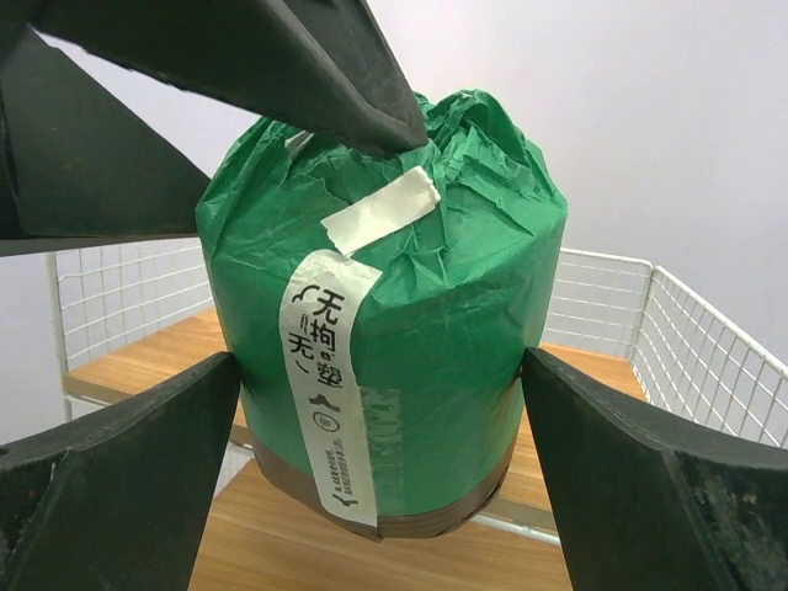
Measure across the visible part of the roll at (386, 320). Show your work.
True size ≈ 8.7 cm
Edge pixels: (228, 346), (549, 295)
Size in the image = √((549 - 228)² + (346 - 295)²) = 325 px
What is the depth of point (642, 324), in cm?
33.9
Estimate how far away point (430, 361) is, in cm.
10.6
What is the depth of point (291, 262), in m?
0.106
